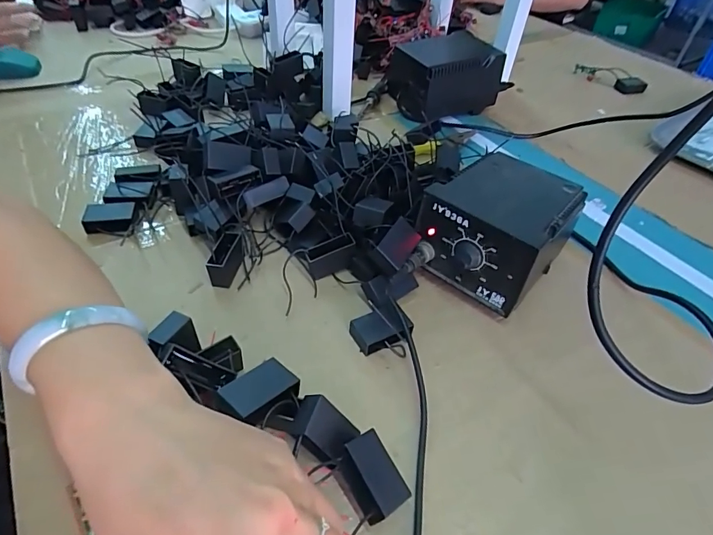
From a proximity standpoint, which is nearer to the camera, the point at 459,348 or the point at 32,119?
the point at 459,348

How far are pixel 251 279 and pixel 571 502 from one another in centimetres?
31.2

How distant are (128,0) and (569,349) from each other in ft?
3.312

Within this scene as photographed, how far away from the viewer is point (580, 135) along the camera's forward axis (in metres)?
0.631

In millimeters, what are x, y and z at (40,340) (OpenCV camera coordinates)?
(-151, 35, 206)

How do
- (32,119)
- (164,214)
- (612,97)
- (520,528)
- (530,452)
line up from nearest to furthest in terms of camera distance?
(520,528) < (530,452) < (164,214) < (32,119) < (612,97)

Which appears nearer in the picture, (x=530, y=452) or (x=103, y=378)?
(x=103, y=378)

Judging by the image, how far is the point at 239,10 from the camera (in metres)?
0.912

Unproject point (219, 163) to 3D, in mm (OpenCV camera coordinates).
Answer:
(-141, -108, 445)

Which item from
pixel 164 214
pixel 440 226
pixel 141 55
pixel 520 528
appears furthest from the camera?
pixel 141 55

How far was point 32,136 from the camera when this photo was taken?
1.838 ft

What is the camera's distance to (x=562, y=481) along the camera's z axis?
0.984 ft

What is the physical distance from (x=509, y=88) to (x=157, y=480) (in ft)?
2.502

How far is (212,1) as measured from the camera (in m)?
0.939

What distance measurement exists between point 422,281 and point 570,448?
0.188 metres

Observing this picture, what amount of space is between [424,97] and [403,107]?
0.171ft

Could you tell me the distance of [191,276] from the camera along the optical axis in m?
0.410

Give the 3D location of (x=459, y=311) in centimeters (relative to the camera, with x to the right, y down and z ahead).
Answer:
(9.8, 4.1, 41.0)

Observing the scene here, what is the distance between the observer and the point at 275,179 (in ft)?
1.459

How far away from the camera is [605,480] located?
0.299 meters

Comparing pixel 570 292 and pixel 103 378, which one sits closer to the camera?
pixel 103 378

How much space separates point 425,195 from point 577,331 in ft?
0.596

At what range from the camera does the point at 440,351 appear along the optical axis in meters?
0.375
